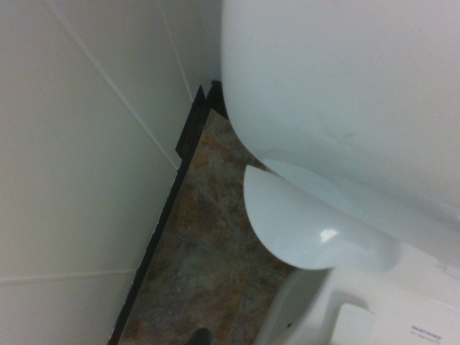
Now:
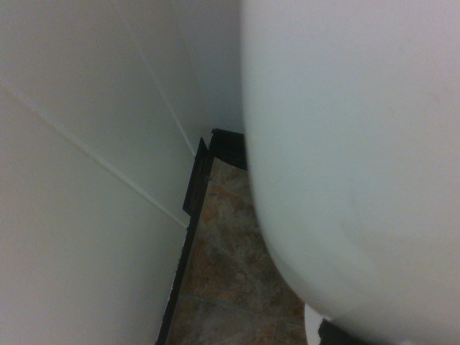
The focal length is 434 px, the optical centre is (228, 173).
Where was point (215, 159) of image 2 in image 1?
[212, 110]
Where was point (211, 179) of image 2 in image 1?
[206, 129]
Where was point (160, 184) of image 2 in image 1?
[157, 119]
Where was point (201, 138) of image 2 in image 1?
[200, 86]
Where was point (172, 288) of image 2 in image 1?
[157, 223]
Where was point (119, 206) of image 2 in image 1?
[118, 128]
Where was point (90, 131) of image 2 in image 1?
[101, 50]
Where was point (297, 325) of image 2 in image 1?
[268, 271]
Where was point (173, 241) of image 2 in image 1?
[163, 178]
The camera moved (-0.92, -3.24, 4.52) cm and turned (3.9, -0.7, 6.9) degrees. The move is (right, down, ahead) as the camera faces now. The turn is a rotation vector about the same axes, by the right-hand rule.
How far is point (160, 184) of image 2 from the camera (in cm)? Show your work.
In image 1: (157, 119)
Lens distortion: small
Without the rotation = (157, 119) rotated by (-3.9, 0.7, -6.9) degrees = (159, 157)
Disparity in y = 157 − 184 = -27 px
Pixels from centre = 157 − 173 = -16 px
Depth = (focal length × move down − pixels from centre × move ahead) ÷ disparity = (434 × (-3.24) − (-16) × 4.52) ÷ (-27) = (-1406.16 − (-72.32)) ÷ (-27) = -1333.84 ÷ (-27) = 49.4 cm
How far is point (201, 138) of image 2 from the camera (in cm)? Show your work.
In image 1: (200, 86)
Lens distortion: small
Without the rotation = (200, 86) rotated by (-3.9, 0.7, -6.9) degrees = (197, 120)
Disparity in y = 120 − 138 = -18 px
Pixels from centre = 120 − 173 = -53 px
Depth = (focal length × move down − pixels from centre × move ahead) ÷ disparity = (434 × (-3.24) − (-53) × 4.52) ÷ (-18) = (-1406.16 − (-239.56)) ÷ (-18) = -1166.6 ÷ (-18) = 64.8 cm
